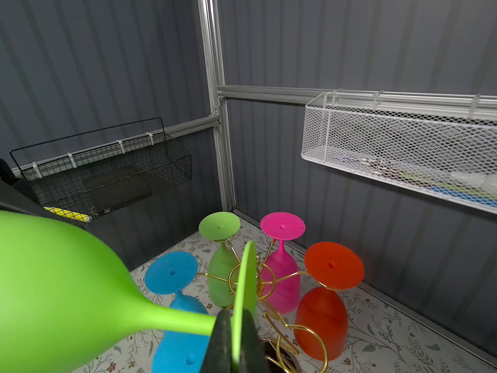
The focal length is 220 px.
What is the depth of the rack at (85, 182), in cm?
60.6
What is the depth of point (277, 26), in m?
0.570
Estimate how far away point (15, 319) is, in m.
0.088
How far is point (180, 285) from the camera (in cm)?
29.9
